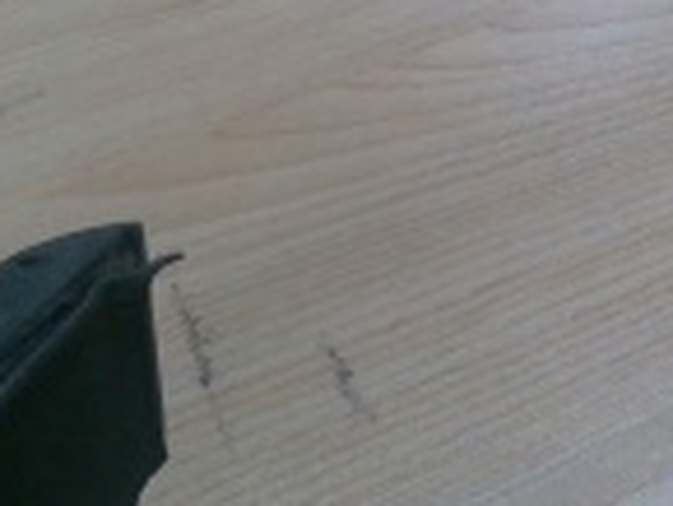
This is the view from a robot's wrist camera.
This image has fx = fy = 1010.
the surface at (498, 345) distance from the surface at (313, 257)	3.9 centimetres.
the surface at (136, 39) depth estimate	22.9 centimetres.
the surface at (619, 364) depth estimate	16.6 centimetres.
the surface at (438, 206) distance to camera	19.0 centimetres.
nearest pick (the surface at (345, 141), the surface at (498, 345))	The surface at (498, 345).
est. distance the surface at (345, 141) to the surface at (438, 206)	2.6 centimetres.
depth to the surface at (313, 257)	18.8 centimetres.
